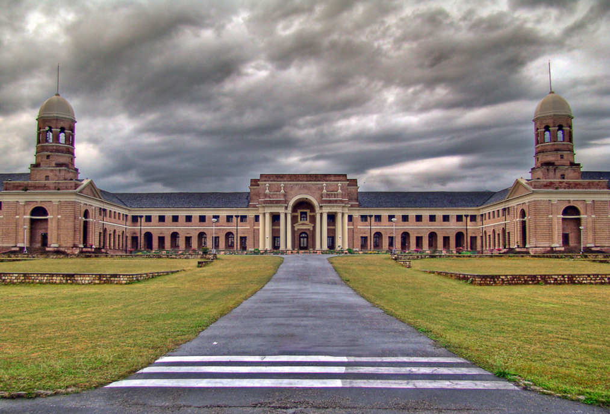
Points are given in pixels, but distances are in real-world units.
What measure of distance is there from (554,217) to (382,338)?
5612 centimetres

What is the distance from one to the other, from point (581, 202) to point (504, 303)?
49.8m

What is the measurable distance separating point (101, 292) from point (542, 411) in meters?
19.6

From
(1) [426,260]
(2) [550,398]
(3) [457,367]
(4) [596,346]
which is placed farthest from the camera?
(1) [426,260]

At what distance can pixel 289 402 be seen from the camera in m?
6.49

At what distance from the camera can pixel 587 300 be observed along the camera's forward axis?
19500 mm

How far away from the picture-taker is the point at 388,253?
6512 centimetres

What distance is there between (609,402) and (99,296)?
18.3 m

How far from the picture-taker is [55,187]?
60.3 m

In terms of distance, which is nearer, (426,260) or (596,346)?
(596,346)

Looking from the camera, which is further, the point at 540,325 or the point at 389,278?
the point at 389,278

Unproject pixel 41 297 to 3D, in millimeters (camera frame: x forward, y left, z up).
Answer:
(19766, 10242, -3531)

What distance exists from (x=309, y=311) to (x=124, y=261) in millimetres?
30825

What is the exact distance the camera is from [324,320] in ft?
43.9

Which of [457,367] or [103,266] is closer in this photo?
[457,367]

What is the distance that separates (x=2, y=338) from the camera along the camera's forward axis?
11.1 m

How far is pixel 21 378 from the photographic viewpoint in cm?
759

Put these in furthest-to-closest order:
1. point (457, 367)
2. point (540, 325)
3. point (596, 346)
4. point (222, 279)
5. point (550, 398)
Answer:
point (222, 279), point (540, 325), point (596, 346), point (457, 367), point (550, 398)

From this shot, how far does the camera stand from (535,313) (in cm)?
1557

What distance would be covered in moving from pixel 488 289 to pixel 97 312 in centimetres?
1754

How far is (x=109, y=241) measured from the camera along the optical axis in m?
72.6

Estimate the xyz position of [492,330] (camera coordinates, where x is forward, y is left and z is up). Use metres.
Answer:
(12.17, -4.49, -2.95)

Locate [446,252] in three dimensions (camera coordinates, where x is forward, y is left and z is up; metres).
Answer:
(72.75, -20.22, -6.45)
